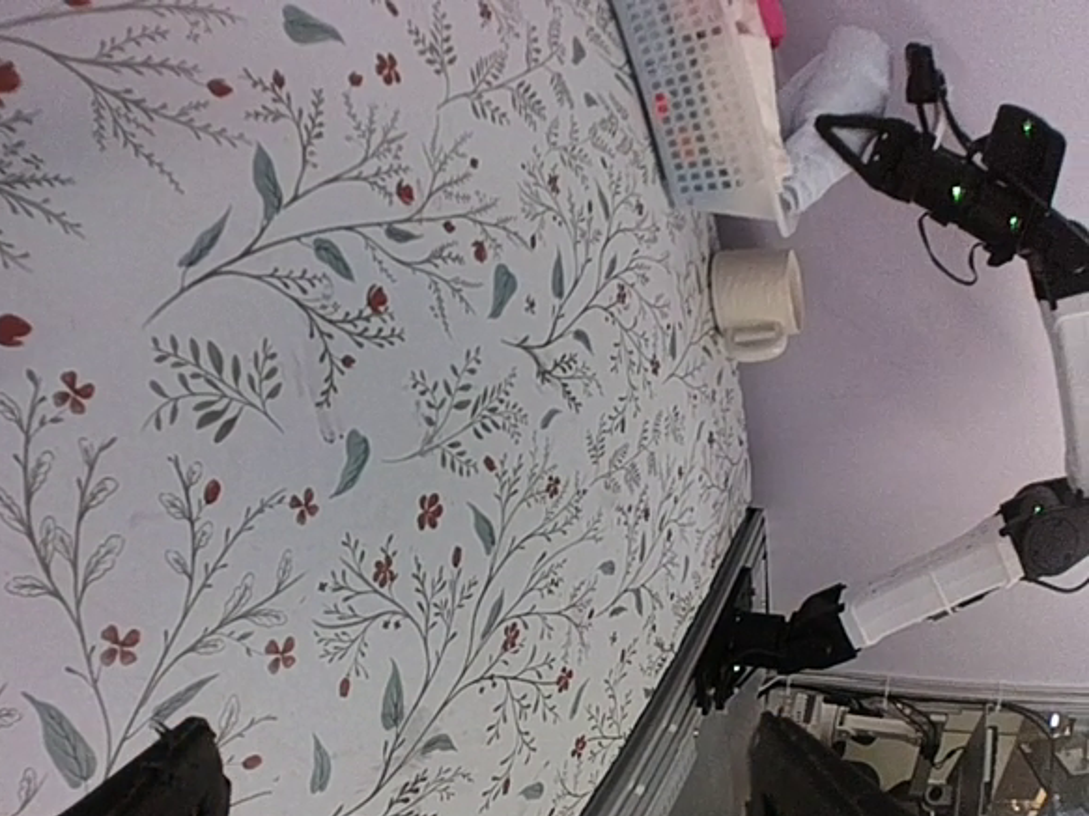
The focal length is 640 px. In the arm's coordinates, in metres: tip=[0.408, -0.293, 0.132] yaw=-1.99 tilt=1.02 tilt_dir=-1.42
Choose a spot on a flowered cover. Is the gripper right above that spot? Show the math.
Flowered cover: pixel (318, 434)
Spot straight below the gripper: (146, 618)
Offset right in the picture ≈ 0.070 m
Offset up in the picture ≈ 0.057 m
Picture right, in the arm's axes = (cos(yaw), sin(yaw)) = (cos(-1.99), sin(-1.99)) = (-0.407, -0.913)
Picture up, in the arm's axes = (-sin(yaw), cos(yaw)) = (0.913, -0.407)
Move = offset right × picture right + offset up × picture up = 0.070 × (-0.407, -0.913) + 0.057 × (0.913, -0.407) = (0.024, -0.087) m
New position = tip + move = (0.408, -0.293) + (0.024, -0.087) = (0.432, -0.380) m
Distance to move = √(0.024² + (-0.087)²) = 0.090 m
Lined up (within 0.02 m)? 0.090 ≥ 0.02, so no
